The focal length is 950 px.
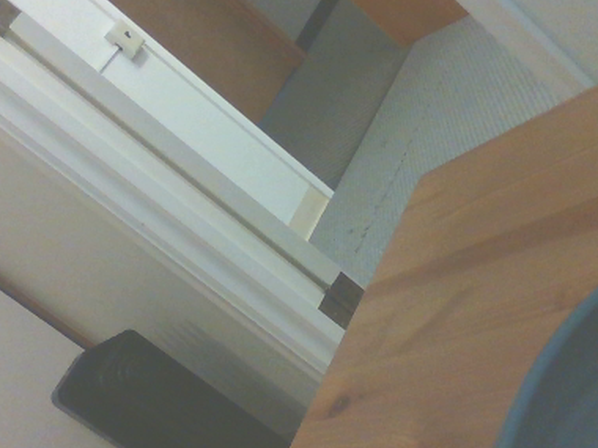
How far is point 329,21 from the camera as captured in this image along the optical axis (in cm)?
563.8

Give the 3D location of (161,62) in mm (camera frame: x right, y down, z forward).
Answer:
(-472, -556, 3273)

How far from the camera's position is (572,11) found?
1.054 metres

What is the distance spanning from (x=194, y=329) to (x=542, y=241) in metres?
1.396

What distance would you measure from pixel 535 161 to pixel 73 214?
1237 mm

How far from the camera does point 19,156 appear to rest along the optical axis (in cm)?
170.0

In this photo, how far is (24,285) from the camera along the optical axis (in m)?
2.171

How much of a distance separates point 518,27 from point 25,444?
150.6 cm

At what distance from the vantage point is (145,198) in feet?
5.740

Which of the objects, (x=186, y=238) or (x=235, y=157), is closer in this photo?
(x=186, y=238)

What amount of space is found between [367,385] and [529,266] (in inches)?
5.84

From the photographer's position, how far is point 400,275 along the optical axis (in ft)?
2.500

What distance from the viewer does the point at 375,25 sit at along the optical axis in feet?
15.744

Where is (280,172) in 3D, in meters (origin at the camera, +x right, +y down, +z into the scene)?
(-0.065, -0.186, 3.406)

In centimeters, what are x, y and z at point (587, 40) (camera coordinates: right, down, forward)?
(31.7, -20.3, 107.4)

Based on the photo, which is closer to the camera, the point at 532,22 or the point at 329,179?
the point at 532,22

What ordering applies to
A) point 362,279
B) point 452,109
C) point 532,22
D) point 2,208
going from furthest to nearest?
point 452,109 → point 362,279 → point 2,208 → point 532,22

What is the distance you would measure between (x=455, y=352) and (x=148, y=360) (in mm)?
1323

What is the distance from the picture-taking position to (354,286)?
6.528ft

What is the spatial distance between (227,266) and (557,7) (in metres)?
0.918

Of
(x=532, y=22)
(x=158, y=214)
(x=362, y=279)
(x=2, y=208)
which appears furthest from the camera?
(x=362, y=279)

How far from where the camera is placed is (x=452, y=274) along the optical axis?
2.281ft

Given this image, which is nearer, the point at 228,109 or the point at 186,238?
the point at 186,238
